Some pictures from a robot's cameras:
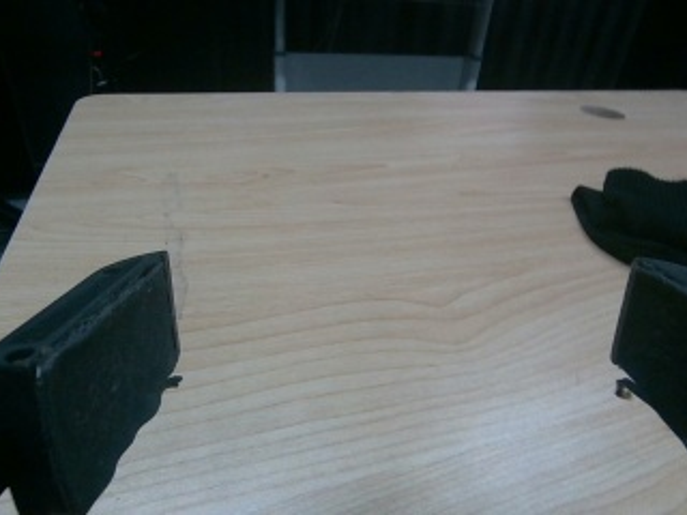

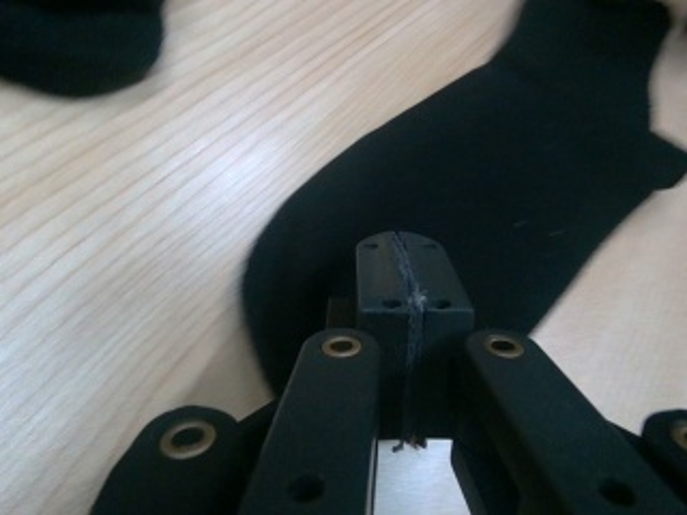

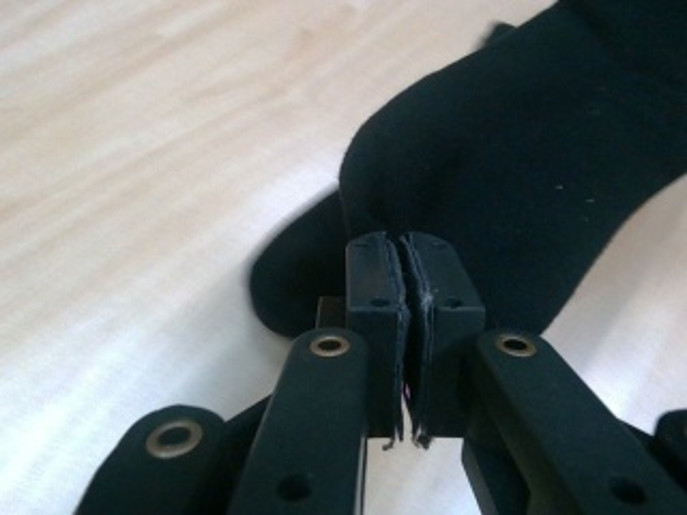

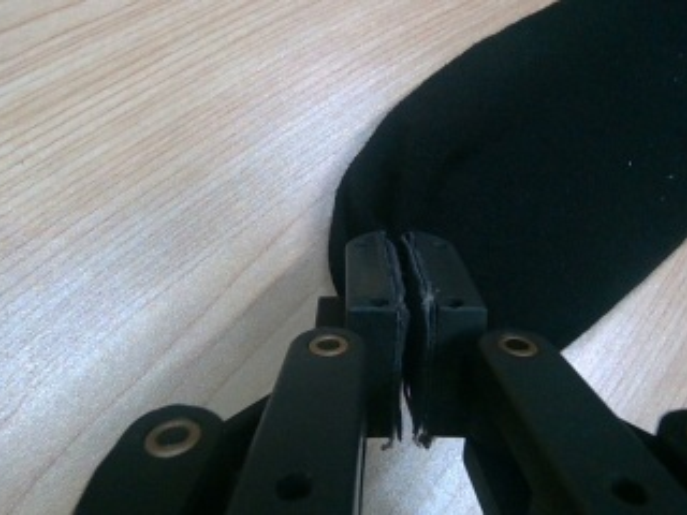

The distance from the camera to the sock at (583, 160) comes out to 13.8 cm.
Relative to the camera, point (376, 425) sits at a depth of 7.7 cm.
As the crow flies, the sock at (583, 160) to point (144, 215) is 12.5 cm.
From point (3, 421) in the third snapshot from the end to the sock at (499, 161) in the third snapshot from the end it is 15.9 cm.
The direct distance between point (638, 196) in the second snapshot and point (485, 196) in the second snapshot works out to 7.1 cm.
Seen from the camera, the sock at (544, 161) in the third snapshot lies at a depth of 12.5 cm.
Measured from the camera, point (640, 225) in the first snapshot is 26.8 cm away.
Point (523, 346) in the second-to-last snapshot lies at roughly 7.3 cm from the camera.
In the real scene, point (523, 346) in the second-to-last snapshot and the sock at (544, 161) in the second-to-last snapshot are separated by 7.0 cm, point to point.
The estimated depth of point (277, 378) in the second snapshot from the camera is 10.9 cm.
